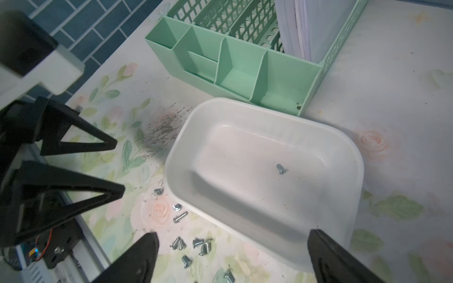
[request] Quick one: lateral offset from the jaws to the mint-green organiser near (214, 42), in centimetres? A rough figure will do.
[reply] left 3 centimetres
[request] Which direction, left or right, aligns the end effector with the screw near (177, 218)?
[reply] left
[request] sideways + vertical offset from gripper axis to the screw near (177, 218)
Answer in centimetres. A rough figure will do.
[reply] left 9 centimetres, then down 14 centimetres
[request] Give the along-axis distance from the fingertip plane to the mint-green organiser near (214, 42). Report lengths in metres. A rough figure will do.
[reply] 0.28 metres
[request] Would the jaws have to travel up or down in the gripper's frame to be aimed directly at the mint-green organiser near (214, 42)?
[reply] up
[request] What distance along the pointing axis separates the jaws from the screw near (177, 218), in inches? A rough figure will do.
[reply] 5 inches
